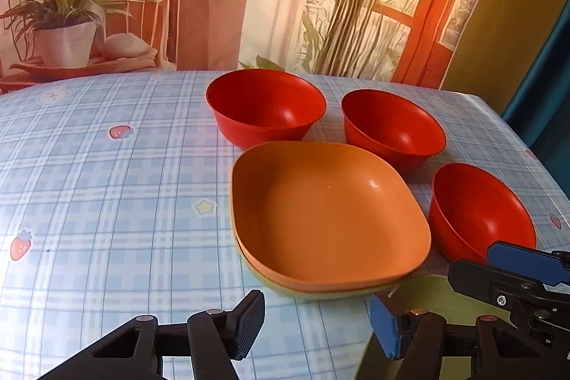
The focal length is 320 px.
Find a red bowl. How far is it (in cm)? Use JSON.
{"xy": [382, 123], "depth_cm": 33.3}
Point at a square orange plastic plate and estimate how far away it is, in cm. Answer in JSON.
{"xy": [325, 217], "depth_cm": 25.4}
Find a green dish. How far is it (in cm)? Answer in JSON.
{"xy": [429, 292], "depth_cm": 19.8}
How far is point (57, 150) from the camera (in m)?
0.234
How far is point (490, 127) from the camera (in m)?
0.457
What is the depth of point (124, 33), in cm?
37.3
